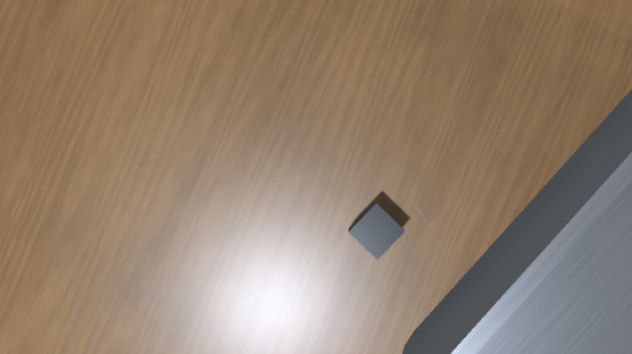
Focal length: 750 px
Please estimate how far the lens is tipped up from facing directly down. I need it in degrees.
Around 3 deg.

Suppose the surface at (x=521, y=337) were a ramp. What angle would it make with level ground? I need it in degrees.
Around 0 deg.

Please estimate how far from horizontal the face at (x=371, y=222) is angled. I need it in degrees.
Around 0 deg.

